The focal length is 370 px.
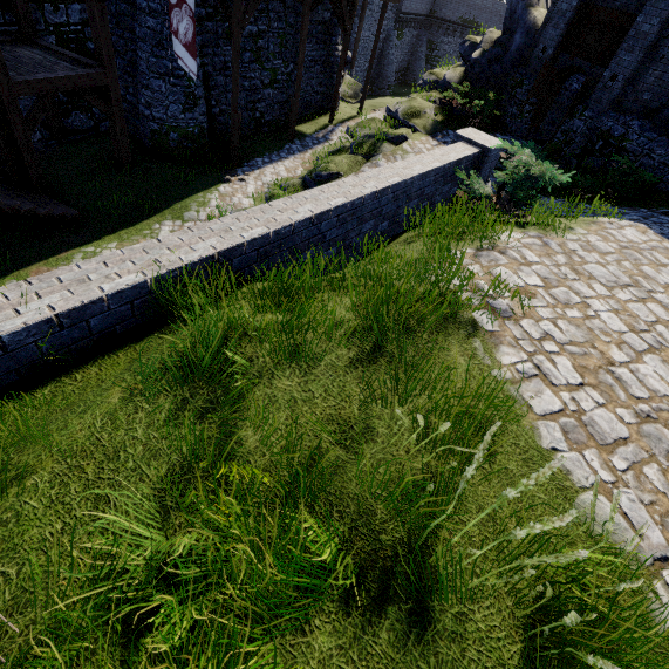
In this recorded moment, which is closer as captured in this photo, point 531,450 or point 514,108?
point 531,450

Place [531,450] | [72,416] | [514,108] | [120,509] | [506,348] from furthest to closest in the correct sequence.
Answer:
[514,108] > [506,348] > [531,450] > [72,416] > [120,509]

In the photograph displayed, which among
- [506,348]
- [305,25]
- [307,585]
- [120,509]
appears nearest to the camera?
[307,585]

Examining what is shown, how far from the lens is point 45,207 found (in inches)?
378

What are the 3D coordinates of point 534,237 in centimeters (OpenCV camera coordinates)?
(307, -149, 564)

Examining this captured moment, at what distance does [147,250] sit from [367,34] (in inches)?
1446

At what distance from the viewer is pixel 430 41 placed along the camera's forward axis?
4042cm

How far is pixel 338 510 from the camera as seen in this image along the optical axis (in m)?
2.34

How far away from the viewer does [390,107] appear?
16.3 metres

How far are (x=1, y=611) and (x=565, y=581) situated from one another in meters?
2.84

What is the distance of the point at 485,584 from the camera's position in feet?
7.07

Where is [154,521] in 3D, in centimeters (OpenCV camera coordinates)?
(-100, 103, 212)

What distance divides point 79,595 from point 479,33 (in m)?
54.9

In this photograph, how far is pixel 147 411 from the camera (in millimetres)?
2507

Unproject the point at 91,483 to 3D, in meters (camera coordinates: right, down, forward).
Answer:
(-1.37, 0.84, 2.17)

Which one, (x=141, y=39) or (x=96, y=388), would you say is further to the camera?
(x=141, y=39)

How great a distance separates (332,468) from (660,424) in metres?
3.06

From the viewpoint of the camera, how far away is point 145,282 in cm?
340

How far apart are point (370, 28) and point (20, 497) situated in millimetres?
39380

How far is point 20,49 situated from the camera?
10.7 metres

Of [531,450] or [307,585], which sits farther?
[531,450]

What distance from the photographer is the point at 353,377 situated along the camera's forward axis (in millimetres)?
3111

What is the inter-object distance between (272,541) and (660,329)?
199 inches
